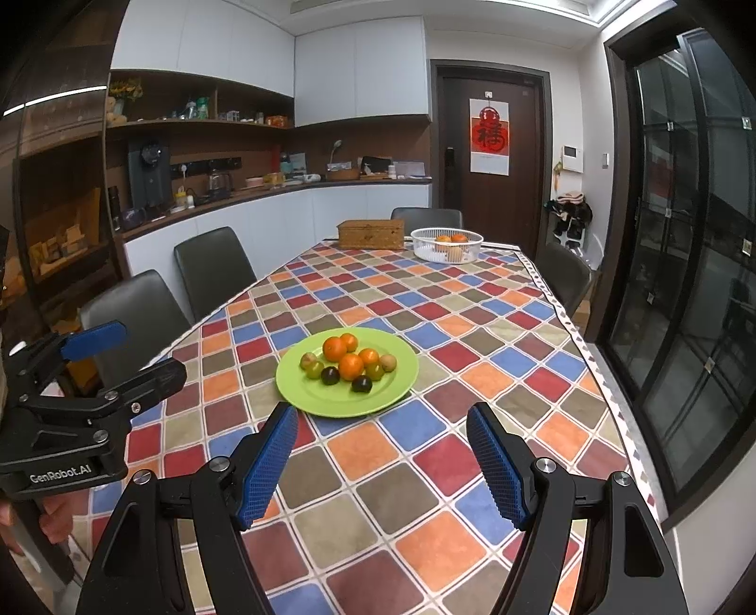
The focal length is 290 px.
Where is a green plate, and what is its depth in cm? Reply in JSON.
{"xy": [311, 396], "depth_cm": 40.1}
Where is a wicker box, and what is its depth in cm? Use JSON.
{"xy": [355, 233], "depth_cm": 109.3}
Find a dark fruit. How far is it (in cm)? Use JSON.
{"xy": [329, 376], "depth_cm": 42.1}
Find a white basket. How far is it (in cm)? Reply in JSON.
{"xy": [434, 250], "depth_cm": 91.8}
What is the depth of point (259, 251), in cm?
154.9
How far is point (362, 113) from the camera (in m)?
1.681
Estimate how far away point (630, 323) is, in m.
1.369
